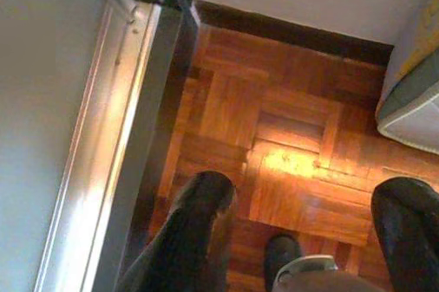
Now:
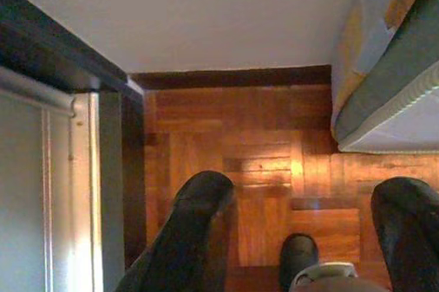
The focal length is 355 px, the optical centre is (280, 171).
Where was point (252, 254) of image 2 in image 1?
[262, 211]
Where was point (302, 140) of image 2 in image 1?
[340, 114]
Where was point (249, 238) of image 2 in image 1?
[264, 195]
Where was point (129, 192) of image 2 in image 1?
[163, 115]
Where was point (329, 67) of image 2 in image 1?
[391, 47]
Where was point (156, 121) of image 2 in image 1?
[204, 56]
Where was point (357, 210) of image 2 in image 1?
hidden
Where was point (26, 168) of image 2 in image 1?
[77, 55]
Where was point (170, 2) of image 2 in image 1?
out of view
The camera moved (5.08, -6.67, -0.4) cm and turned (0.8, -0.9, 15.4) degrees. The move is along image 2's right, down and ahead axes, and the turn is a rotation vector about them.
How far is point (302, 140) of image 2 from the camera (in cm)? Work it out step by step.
Same point in image 1: (340, 114)
Lens distortion: small
Without the rotation = (340, 114) rotated by (-0.8, 0.9, -15.4) degrees = (329, 104)
Shift in y = 104 − 140 = -36 px
Pixels from centre = 104 − 171 = -67 px
Depth = (focal length × move down − pixels from centre × move ahead) / shift = (355 × (-6.67) − (-67) × (-0.4)) / (-36) = (-2367.85 − 26.8) / (-36) = -2394.65 / (-36) = 66.5 cm
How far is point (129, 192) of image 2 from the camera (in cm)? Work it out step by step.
Same point in image 1: (163, 115)
Lens distortion: small
Without the rotation = (163, 115) rotated by (-0.8, 0.9, -15.4) degrees = (159, 152)
Shift in y = 152 − 192 = -40 px
Pixels from centre = 152 − 171 = -19 px
Depth = (focal length × move down − pixels from centre × move ahead) / shift = (355 × (-6.67) − (-19) × (-0.4)) / (-40) = (-2367.85 − 7.6) / (-40) = -2375.45 / (-40) = 59.4 cm
